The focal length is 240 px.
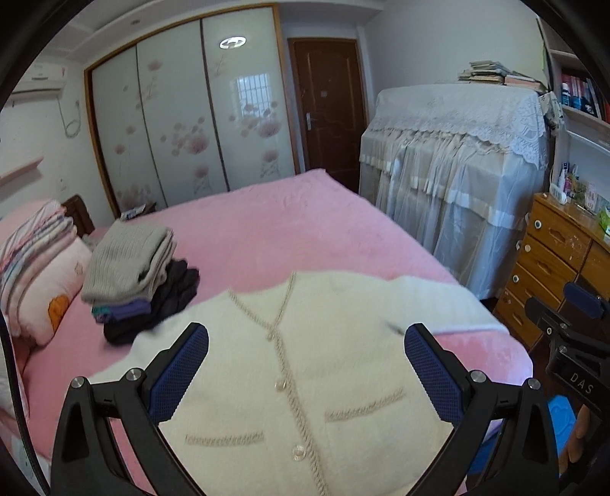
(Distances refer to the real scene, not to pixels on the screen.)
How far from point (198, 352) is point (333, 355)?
39.2cm

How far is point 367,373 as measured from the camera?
0.395 m

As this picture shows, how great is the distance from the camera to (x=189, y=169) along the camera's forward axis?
2.021 metres

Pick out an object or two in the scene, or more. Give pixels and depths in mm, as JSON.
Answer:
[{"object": "pink bed", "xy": [266, 229], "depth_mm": 976}, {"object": "white cardigan", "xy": [305, 366], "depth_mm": 429}]

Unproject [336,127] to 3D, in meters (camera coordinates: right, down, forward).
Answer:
(0.421, -1.699, 2.677)

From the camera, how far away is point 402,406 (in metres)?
0.324

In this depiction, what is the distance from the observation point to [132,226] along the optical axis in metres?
0.626

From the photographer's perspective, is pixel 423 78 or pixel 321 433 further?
pixel 423 78

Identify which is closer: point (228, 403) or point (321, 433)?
point (321, 433)

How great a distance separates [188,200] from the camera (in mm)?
2186

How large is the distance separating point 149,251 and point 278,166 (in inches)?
75.61

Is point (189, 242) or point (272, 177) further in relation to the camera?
point (272, 177)

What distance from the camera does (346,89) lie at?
2412 mm

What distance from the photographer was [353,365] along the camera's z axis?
1.362 ft

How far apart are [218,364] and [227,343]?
0.198 feet

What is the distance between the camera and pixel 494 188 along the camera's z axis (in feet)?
2.408

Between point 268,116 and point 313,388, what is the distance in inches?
88.92

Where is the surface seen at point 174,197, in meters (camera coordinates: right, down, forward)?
(-1.349, -0.642, 2.133)
